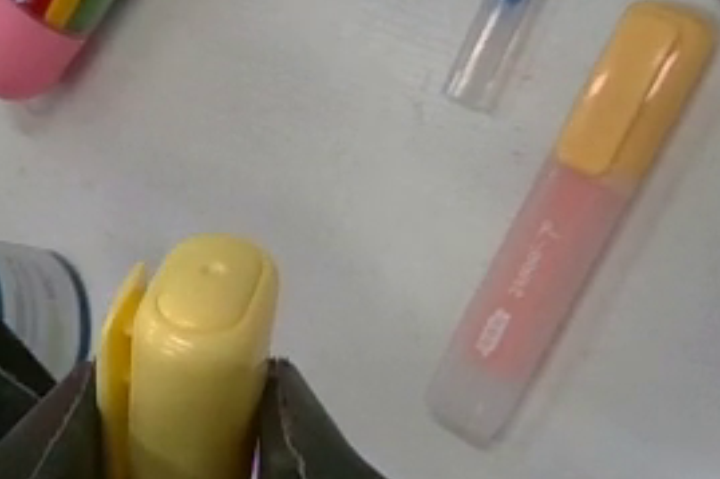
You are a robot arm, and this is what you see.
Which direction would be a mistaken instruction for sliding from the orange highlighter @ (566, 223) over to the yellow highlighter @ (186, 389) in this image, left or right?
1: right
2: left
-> 1
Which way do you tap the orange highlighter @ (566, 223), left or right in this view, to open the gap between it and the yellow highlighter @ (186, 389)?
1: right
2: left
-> 1
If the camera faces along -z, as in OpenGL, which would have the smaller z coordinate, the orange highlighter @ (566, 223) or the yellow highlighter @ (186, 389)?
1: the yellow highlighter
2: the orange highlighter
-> 2
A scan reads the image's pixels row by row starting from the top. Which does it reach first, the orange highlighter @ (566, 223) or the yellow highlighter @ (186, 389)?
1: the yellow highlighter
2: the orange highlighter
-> 2
